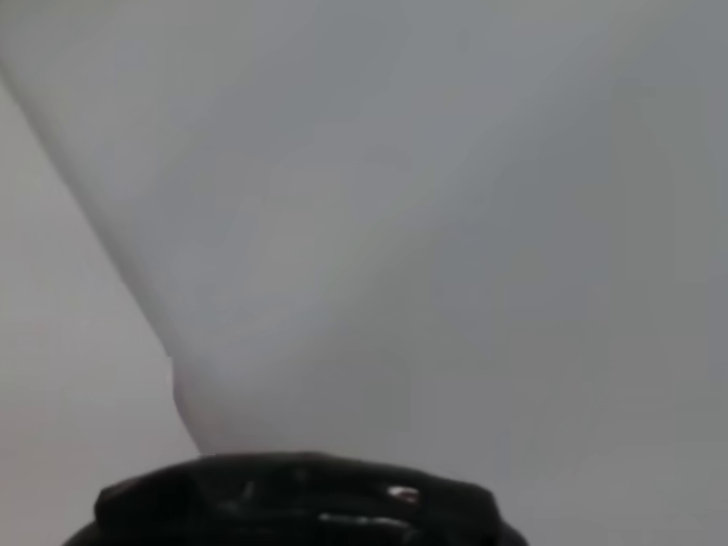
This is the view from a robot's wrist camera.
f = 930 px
Which is the closer of the two, point (725, 480) or point (430, 328)? Tell me briefly.
It looks like point (725, 480) is nearer.
what is distance of point (213, 305) to the camera
Tell me briefly.
I'd say 586 millimeters.
I want to know how far point (588, 103) is from the camera. Tell me briefly.
Roughly 480 millimeters.
How far is point (60, 311) from me, looking through this camera? Tell me briefly.
Somewhere near 538 millimeters.
Please compute the straight-line distance between point (213, 305) and point (430, 328). Tell me briefly.
Roughly 156 millimeters.
Give me the range from the camera to point (106, 148). Tell me briefly.
Maybe 670 millimeters.
Straight-line distance, point (725, 480) to point (287, 231)? Tell me briefly.
roughly 279 millimeters
